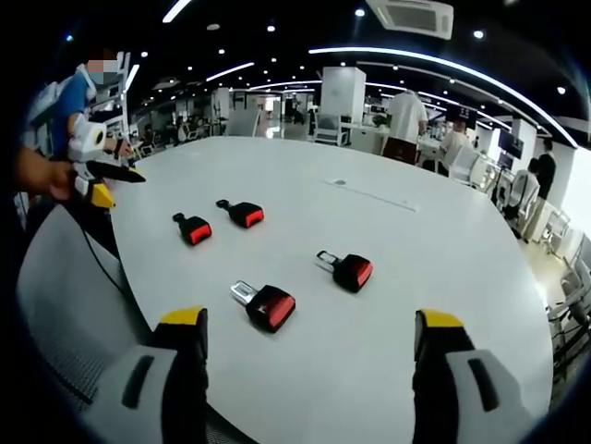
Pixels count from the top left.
The distance from the camera to the spot at (276,246) is 13 in.
The camera is separated from the spot at (339,61) by 161 in.
Measured from the camera, the spot at (189,282) is 10 in away.
The spot at (317,196) sits 20 in from the camera.
